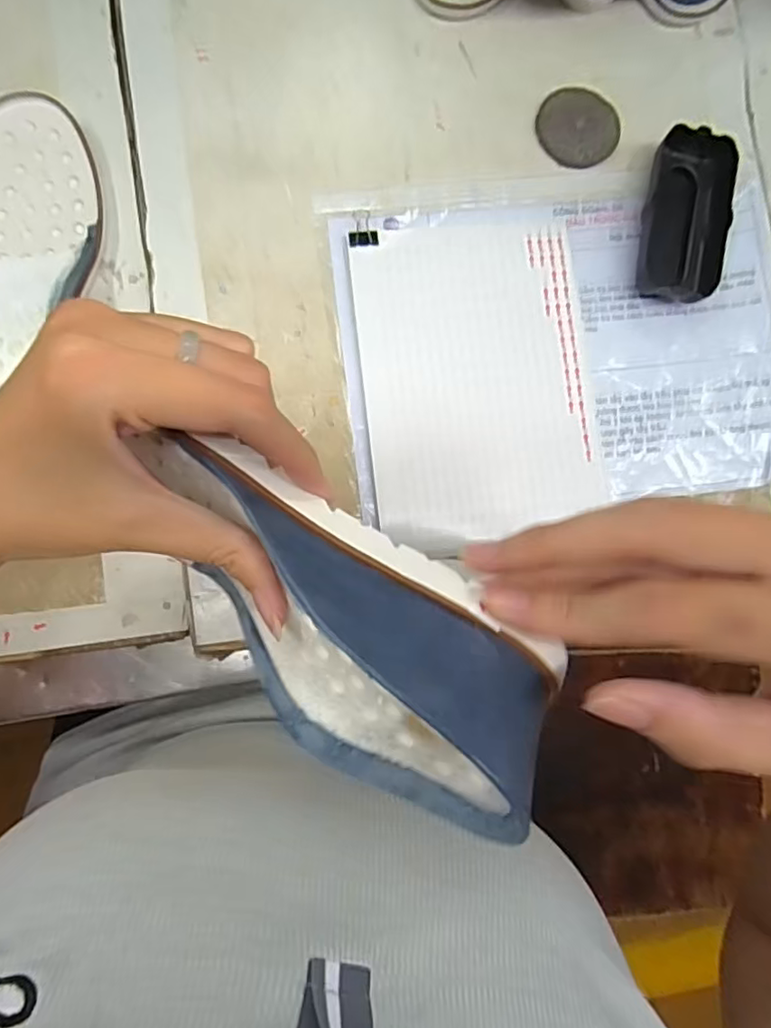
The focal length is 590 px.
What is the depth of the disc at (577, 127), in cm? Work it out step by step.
Endpoints: (534, 127), (621, 128)
True span ≈ 5.9 cm
Span in the image = sqrt((621 - 534)^2 + (128 - 127)^2) = 87 px
Distance = focal length * true span / span in the image = 590 * 5.9 / 87 = 40.0 cm
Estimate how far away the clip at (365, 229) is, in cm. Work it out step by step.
Endpoints: (362, 211), (362, 247)
True span ≈ 2.4 cm
Span in the image = 247 - 211 = 36 px
Distance = focal length * true span / span in the image = 590 * 2.4 / 36 = 39.3 cm
